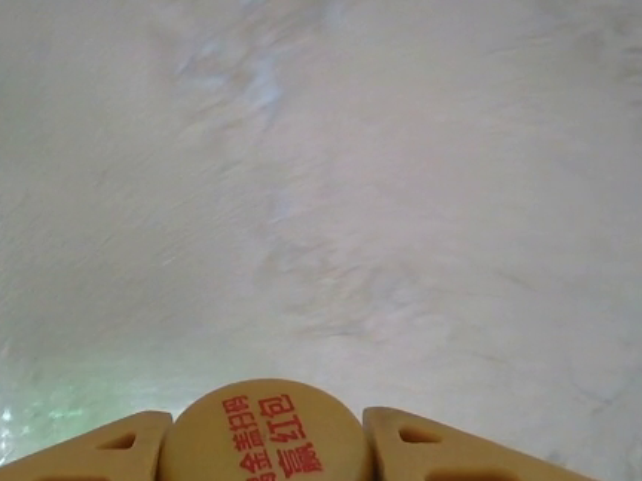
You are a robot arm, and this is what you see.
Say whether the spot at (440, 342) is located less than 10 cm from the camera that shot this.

No.

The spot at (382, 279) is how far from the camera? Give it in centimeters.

Roughly 26.5 cm.

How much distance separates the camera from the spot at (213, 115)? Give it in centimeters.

Roughly 20.2 cm.

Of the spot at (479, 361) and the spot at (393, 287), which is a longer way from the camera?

The spot at (479, 361).

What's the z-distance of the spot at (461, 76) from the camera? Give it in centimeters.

Roughly 27.3 cm.

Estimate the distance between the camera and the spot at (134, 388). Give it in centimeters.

Roughly 20.2 cm.

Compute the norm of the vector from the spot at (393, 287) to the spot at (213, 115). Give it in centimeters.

Roughly 11.8 cm.

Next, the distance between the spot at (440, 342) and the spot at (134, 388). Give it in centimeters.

Roughly 15.7 cm.

